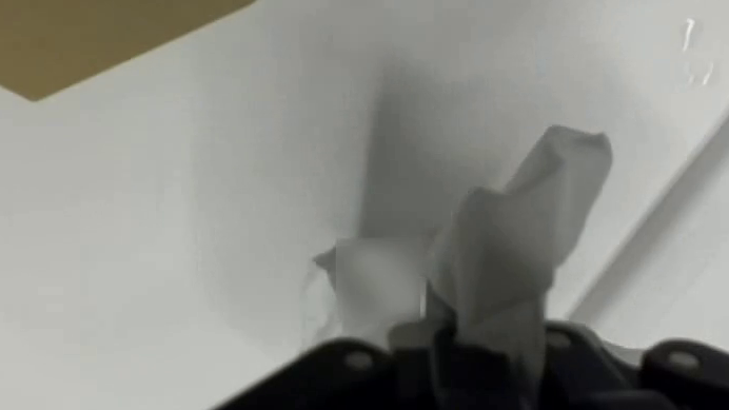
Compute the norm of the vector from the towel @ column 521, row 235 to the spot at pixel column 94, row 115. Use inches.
8.0 inches
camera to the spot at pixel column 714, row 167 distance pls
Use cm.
30.3 centimetres
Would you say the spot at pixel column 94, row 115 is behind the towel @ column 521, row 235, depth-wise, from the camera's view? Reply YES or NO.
YES
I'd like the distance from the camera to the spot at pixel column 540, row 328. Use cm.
13.3 centimetres
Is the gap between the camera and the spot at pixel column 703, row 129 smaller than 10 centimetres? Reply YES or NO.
NO
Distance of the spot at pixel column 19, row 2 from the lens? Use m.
0.220 metres
